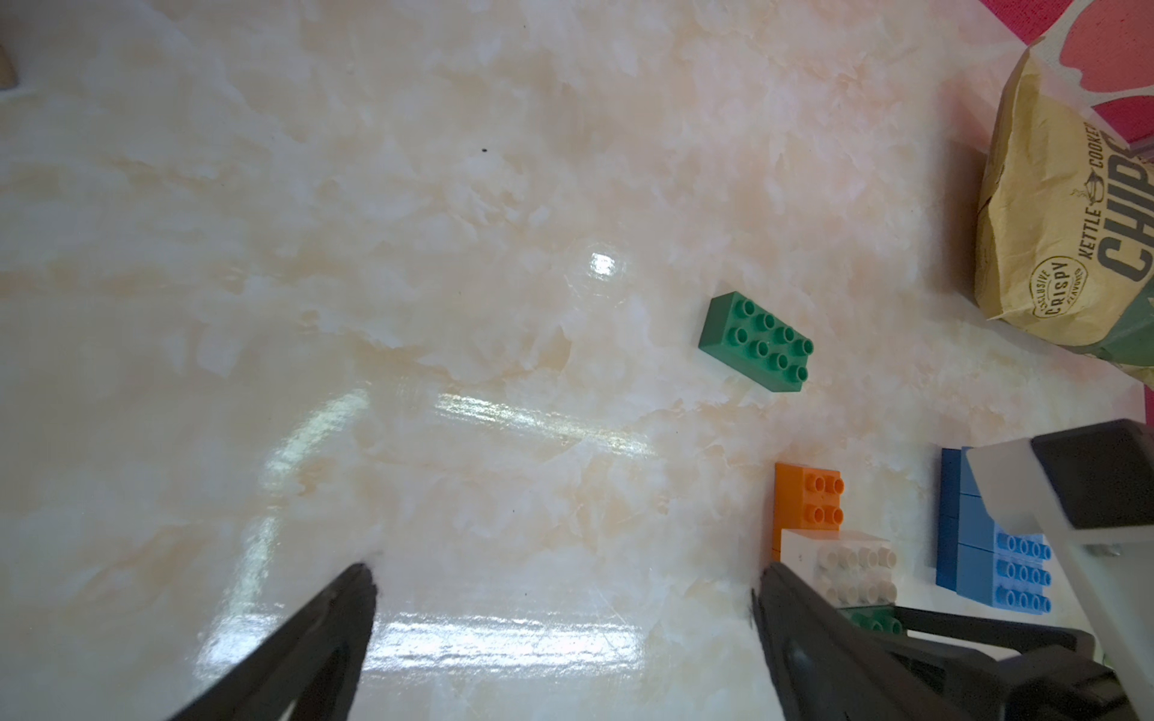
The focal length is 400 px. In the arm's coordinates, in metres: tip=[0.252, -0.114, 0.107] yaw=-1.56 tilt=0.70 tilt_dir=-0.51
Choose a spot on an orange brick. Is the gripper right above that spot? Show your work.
Orange brick: pixel (807, 489)
Where the gripper would land: (488, 497)
Error right in the picture ≈ 0.181 m
Error up in the picture ≈ -0.006 m
Picture right, in the arm's axes = (cos(yaw), sin(yaw)) = (cos(-1.56), sin(-1.56)) = (0.011, -1.000)
Picture up, in the arm's axes = (-sin(yaw), cos(yaw)) = (1.000, 0.011)
Move = error right × picture right + error up × picture up = 0.181 × (0.011, -1.000) + (-0.006) × (1.000, 0.011) = (-0.004, -0.181) m
New position = tip + move = (0.252, -0.114) + (-0.004, -0.181) = (0.248, -0.295) m
Length of the move = √((-0.004)² + (-0.181)²) = 0.181 m
Lined up (within 0.02 m)? 0.181 ≥ 0.02, so no
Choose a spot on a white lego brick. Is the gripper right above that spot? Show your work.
White lego brick: pixel (843, 562)
Where the gripper would land: (488, 497)
Error right in the picture ≈ 0.179 m
Error up in the picture ≈ -0.038 m
Picture right, in the arm's axes = (cos(yaw), sin(yaw)) = (cos(-1.56), sin(-1.56)) = (0.011, -1.000)
Picture up, in the arm's axes = (-sin(yaw), cos(yaw)) = (1.000, 0.011)
Move = error right × picture right + error up × picture up = 0.179 × (0.011, -1.000) + (-0.038) × (1.000, 0.011) = (-0.036, -0.179) m
New position = tip + move = (0.252, -0.114) + (-0.036, -0.179) = (0.216, -0.293) m
Length of the move = √((-0.036)² + (-0.179)²) = 0.183 m
Lined up (within 0.02 m)? 0.183 ≥ 0.02, so no
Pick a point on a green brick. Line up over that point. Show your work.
Green brick: pixel (747, 339)
Where the gripper would land: (488, 497)
Error right in the picture ≈ 0.136 m
Error up in the picture ≈ 0.073 m
Picture right, in the arm's axes = (cos(yaw), sin(yaw)) = (cos(-1.56), sin(-1.56)) = (0.011, -1.000)
Picture up, in the arm's axes = (-sin(yaw), cos(yaw)) = (1.000, 0.011)
Move = error right × picture right + error up × picture up = 0.136 × (0.011, -1.000) + 0.073 × (1.000, 0.011) = (0.074, -0.135) m
New position = tip + move = (0.252, -0.114) + (0.074, -0.135) = (0.326, -0.249) m
Length of the move = √(0.074² + (-0.135)²) = 0.154 m
Lined up already (within 0.02 m)? 0.154 ≥ 0.02, so no
